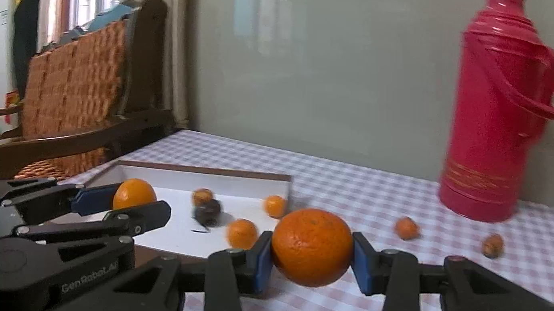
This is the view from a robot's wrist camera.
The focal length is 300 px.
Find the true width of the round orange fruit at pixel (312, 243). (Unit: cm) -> ~3.2cm
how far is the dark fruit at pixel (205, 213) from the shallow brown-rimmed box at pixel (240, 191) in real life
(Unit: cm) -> ~8.9cm
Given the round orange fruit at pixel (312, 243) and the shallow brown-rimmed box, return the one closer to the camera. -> the round orange fruit
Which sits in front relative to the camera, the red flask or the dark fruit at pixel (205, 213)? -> the red flask
